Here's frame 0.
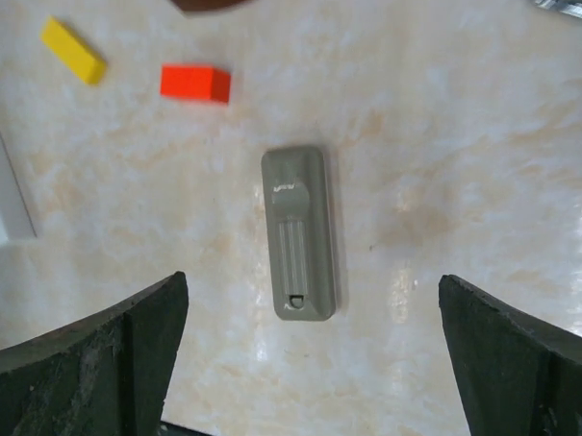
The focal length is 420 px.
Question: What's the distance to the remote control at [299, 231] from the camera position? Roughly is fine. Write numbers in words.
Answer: thirty-two centimetres

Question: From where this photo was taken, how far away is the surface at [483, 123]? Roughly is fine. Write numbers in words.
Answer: twenty-seven centimetres

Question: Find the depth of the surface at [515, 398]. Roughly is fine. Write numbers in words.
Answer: nine centimetres

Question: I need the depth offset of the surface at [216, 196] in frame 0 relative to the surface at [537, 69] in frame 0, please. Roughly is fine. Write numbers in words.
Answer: eleven centimetres

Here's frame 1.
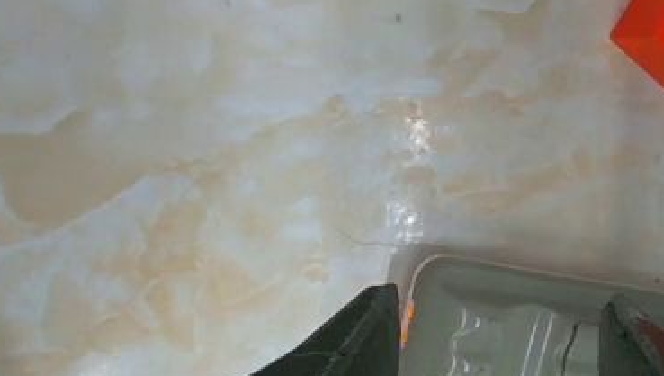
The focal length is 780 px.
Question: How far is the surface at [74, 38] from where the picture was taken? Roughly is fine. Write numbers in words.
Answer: twenty-two centimetres

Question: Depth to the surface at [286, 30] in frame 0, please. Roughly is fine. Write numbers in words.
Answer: thirty-three centimetres

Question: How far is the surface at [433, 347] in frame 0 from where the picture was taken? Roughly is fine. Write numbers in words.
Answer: twenty-nine centimetres

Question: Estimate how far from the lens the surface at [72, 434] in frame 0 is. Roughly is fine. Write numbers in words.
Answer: eight centimetres

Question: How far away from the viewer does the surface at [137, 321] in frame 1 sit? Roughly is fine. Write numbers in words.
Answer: twenty-four centimetres

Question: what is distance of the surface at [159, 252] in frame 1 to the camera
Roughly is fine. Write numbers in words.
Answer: twenty-four centimetres

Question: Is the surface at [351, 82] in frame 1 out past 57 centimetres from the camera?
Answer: nope

